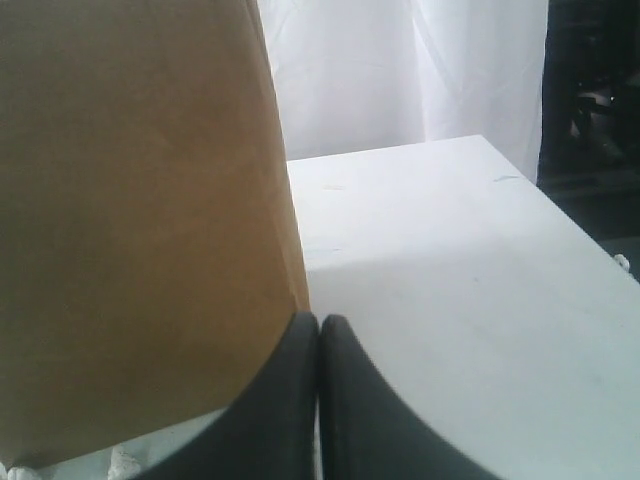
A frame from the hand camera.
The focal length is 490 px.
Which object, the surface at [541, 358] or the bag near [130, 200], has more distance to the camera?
surface at [541, 358]
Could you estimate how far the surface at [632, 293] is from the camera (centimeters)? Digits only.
39.9
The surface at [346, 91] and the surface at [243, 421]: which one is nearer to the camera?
surface at [243, 421]
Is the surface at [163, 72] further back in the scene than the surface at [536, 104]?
no
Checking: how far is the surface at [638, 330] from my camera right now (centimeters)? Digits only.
36.3
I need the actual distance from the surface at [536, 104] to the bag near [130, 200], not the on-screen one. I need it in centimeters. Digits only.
71.8
